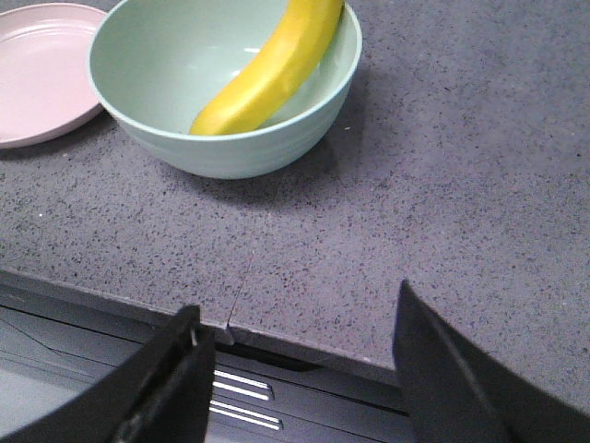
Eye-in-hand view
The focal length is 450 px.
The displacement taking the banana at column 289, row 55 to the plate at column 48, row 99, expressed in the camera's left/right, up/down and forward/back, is 228 mm left, 10 mm down and 93 mm forward.
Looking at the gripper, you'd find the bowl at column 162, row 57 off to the left in this shot.
